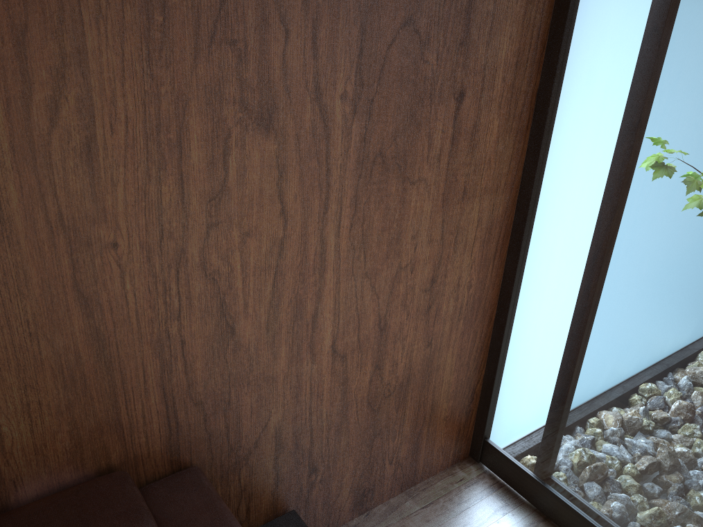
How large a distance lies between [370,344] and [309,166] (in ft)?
1.78

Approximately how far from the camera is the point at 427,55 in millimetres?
1340

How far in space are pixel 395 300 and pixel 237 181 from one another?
0.58m

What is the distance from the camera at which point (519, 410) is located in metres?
1.91

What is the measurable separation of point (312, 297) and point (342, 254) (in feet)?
0.40

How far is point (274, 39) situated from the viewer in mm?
1116

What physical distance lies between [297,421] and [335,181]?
0.62 meters

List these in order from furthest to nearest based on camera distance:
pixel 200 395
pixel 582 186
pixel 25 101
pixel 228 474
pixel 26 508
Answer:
pixel 582 186 > pixel 228 474 > pixel 200 395 > pixel 26 508 > pixel 25 101

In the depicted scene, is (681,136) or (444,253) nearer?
(681,136)

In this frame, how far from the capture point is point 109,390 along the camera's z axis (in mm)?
1189

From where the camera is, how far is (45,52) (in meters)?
0.91

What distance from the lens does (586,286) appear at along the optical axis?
162 cm

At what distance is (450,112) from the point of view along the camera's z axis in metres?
1.45

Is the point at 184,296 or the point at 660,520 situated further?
the point at 660,520

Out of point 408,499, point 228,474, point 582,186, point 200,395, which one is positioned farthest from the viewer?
point 408,499

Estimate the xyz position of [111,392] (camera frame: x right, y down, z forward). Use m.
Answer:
(-0.46, 0.25, 1.19)

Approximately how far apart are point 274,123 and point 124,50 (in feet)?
0.99

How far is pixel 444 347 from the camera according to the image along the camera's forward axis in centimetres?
180

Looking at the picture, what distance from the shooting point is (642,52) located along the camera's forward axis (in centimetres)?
138

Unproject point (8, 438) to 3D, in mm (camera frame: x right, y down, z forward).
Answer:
(-612, 313, 1106)

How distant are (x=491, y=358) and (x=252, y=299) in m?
0.94

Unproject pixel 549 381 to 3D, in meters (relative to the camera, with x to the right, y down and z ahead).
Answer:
(0.58, 0.34, 1.79)

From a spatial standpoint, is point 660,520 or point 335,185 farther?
point 660,520
